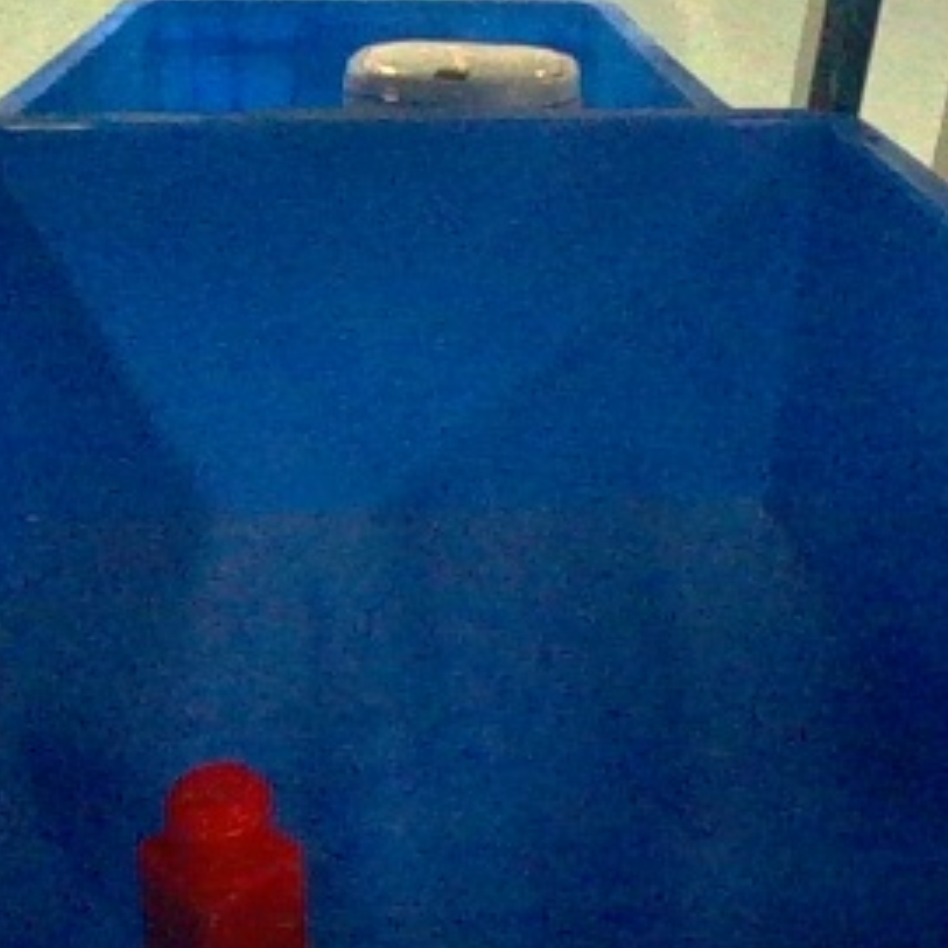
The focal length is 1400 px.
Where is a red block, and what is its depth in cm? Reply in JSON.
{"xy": [225, 876], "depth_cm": 34.3}
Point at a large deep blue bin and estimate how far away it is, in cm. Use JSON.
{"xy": [676, 543], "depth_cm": 56.6}
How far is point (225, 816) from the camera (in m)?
0.347
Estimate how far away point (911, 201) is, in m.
0.467
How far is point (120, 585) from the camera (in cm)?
52.8
